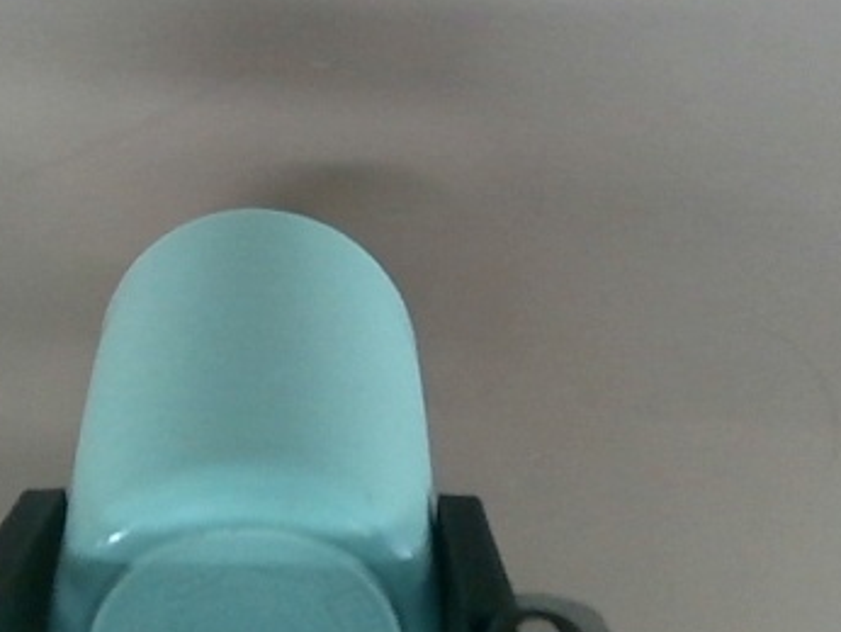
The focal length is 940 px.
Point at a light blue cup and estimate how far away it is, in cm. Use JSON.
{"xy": [246, 606], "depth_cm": 13.3}
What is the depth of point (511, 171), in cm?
30.2
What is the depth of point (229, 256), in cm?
19.1
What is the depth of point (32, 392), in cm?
32.2
